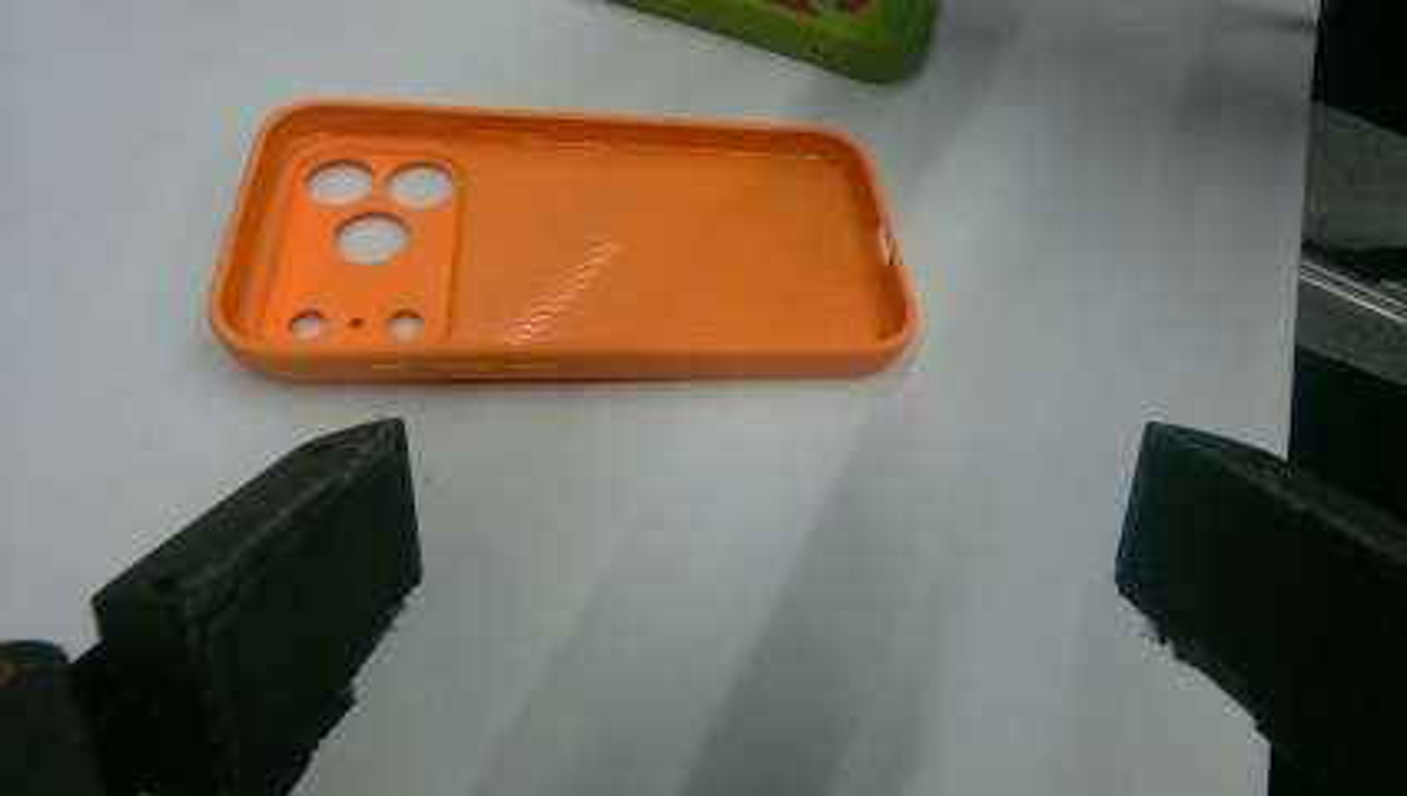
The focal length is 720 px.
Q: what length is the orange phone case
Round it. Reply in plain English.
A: Probably 6 inches.
